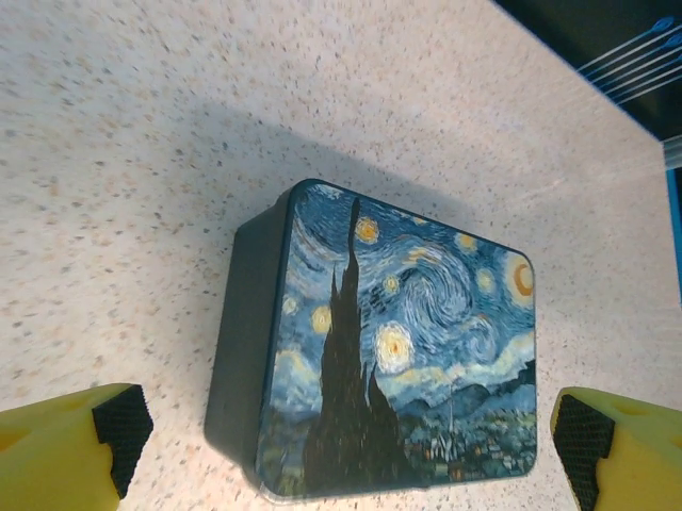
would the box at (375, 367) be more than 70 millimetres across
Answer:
yes
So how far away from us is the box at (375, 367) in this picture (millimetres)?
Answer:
182
